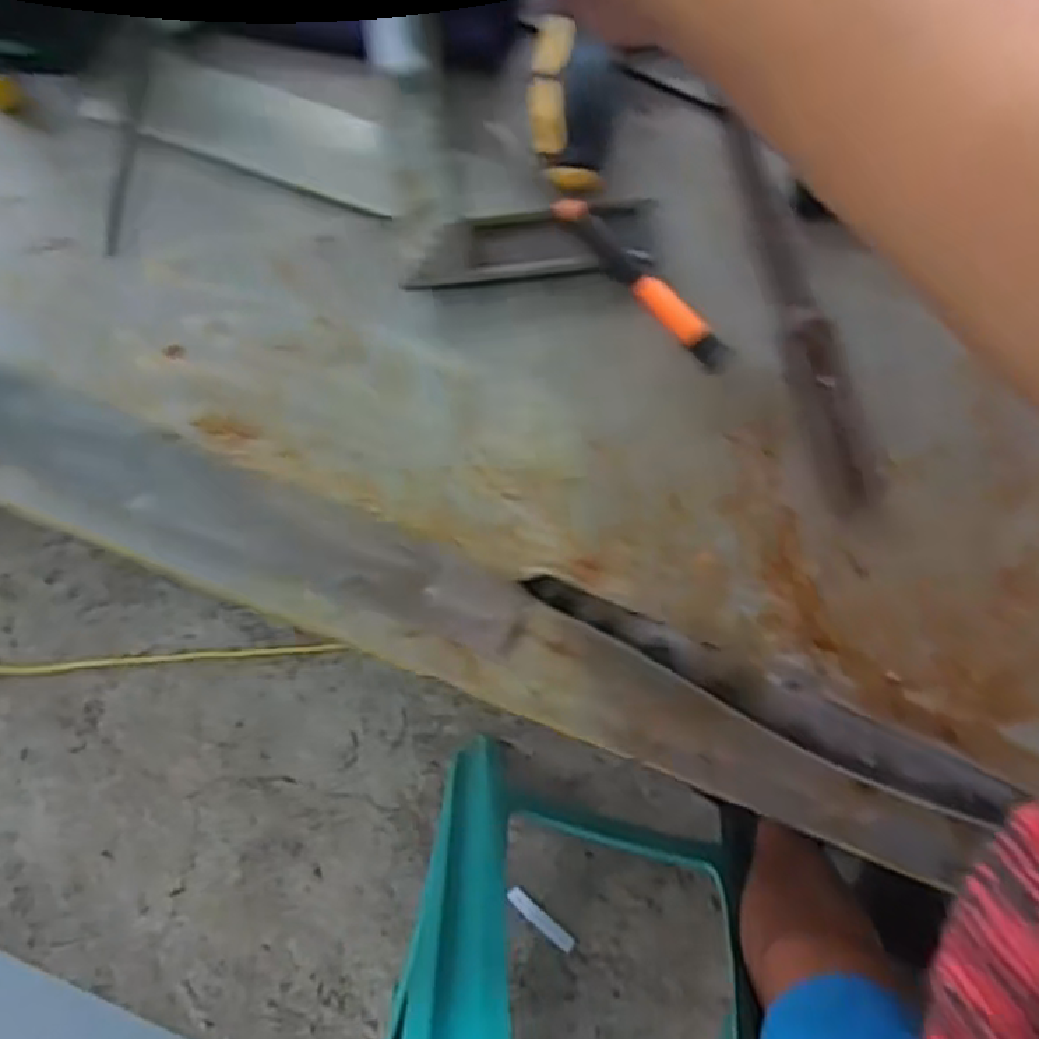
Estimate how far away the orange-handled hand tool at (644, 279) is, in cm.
42.2
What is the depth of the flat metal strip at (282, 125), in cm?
43.6
